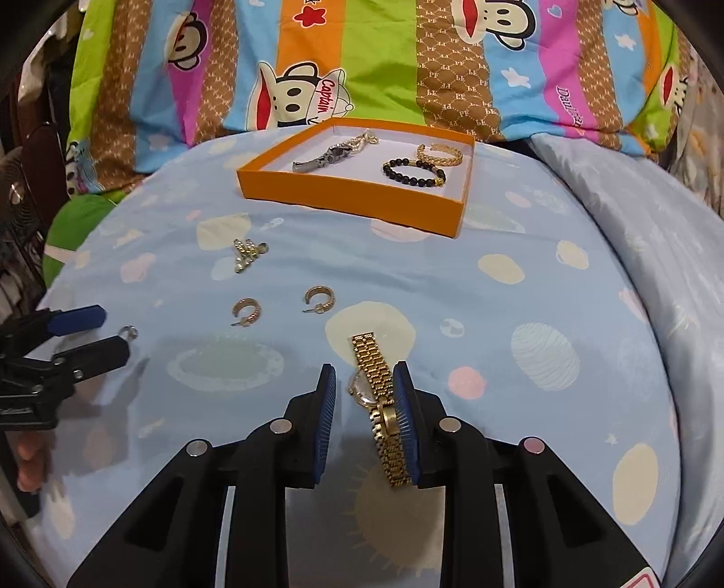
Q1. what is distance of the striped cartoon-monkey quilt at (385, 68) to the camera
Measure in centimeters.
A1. approximately 38.1 centimeters

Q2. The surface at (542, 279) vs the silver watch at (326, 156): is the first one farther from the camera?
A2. no

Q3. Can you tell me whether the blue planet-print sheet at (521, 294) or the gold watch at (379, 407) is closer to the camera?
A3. the gold watch

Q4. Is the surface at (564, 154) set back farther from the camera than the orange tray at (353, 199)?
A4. yes

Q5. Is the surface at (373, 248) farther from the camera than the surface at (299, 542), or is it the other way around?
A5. the surface at (373, 248)

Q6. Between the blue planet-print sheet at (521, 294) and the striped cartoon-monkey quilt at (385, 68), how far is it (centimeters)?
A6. approximately 48.6 centimeters

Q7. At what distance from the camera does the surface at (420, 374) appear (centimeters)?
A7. approximately 13.5 centimeters

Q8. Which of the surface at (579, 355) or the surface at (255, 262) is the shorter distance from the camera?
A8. the surface at (579, 355)

